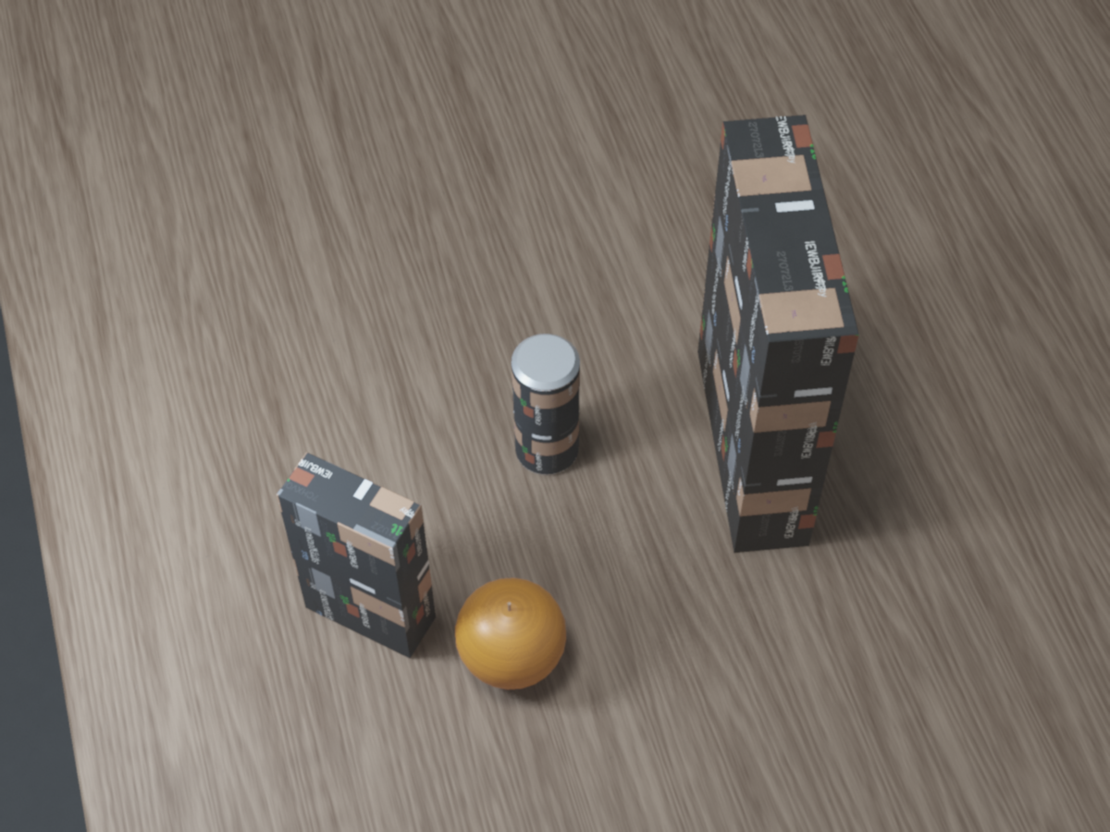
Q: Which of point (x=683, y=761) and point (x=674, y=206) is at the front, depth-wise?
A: Point (x=683, y=761)
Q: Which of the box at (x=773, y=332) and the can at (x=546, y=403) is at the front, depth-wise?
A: The box
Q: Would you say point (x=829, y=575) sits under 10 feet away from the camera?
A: Yes
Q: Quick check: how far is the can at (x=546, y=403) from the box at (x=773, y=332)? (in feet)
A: 0.8 feet
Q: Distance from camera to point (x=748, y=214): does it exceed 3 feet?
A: Yes
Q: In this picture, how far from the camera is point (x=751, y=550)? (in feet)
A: 4.8 feet
